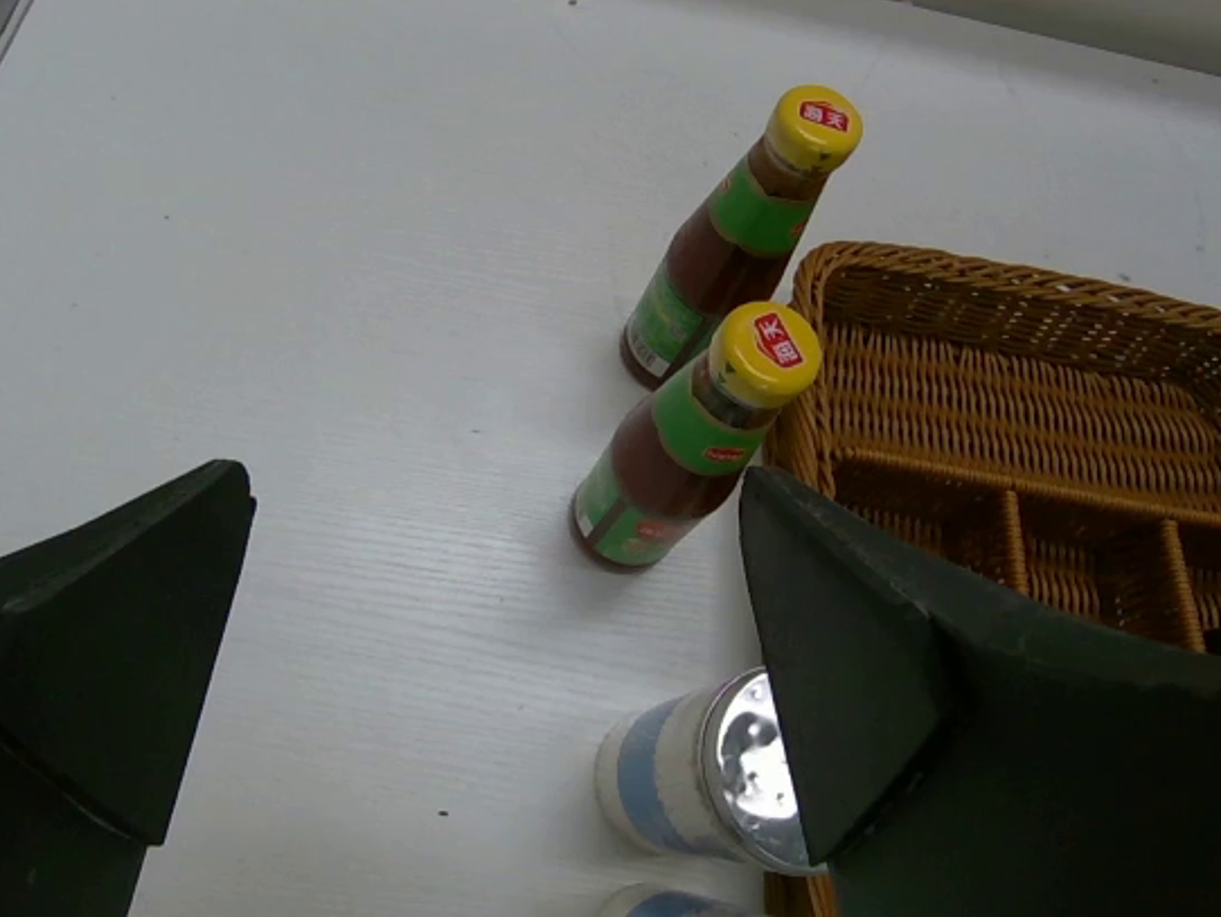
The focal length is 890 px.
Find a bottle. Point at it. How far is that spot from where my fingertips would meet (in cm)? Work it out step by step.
Where the fingertips would meet: at (489, 484), depth ≈ 14.9 cm
Bottle: at (726, 257), depth ≈ 37.6 cm
Ahead = object depth − fingertip depth = 37.6 − 14.9 = 22.7 cm
Right of the fingertips ≈ 9.3 cm
Down from the fingertips ≈ -7.1 cm
Straight-line distance = √(ahead² + right² + down²) = √(22.7² + 9.3² + (-7.1)²) = 25.5 cm
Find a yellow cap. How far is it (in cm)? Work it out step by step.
Position in the image: (816, 127)
Edge pixels: (778, 105), (850, 153)
Apparent size = √((850 − 778)² + (153 − 105)²) = 87 px
Actual size ≈ 3.1 cm
Distance = focal length × actual size ÷ apparent size = 890 × 3.1 ÷ 87 = 31.7 cm
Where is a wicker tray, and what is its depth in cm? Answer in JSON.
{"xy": [1050, 431], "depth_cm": 49.6}
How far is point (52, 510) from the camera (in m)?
0.401
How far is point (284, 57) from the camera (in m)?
0.537
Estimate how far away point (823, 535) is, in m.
0.108
